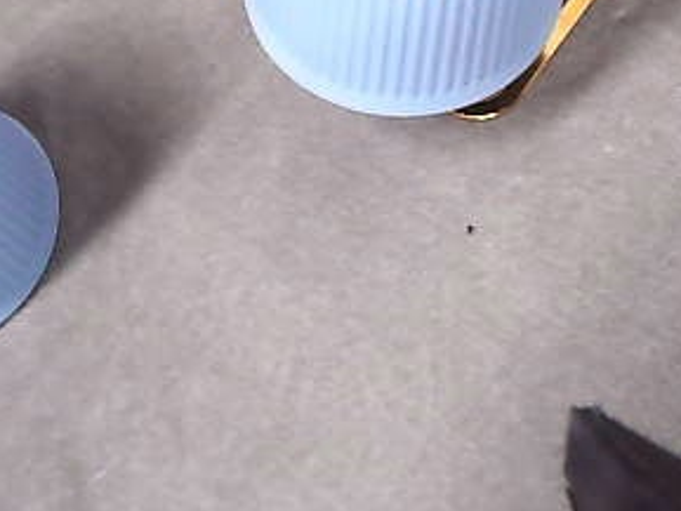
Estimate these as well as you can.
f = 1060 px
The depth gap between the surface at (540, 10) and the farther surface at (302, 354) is 4 cm.
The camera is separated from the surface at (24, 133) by 31 cm.
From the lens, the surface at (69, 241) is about 31 cm away.
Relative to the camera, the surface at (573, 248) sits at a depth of 30 cm.
